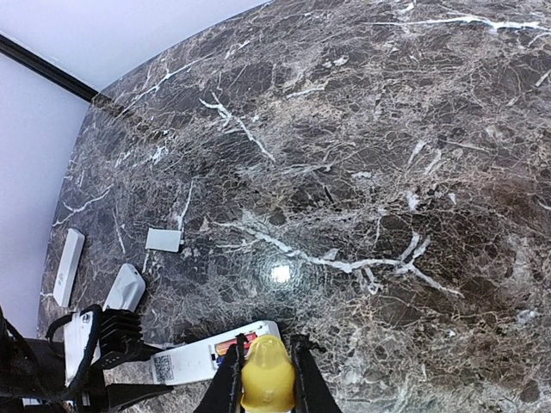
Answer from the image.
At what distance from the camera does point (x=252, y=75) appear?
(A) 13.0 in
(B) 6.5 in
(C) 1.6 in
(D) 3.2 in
A
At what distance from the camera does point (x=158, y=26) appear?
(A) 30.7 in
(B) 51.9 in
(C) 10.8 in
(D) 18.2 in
D
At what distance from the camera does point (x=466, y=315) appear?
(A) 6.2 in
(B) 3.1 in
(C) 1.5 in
A
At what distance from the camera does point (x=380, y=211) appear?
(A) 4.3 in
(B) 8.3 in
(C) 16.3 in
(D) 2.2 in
B
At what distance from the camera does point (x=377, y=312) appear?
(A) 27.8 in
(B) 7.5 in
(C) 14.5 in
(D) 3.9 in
B
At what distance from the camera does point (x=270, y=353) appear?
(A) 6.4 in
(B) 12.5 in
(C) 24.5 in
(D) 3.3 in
D
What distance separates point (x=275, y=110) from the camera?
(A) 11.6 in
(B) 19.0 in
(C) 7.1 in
A
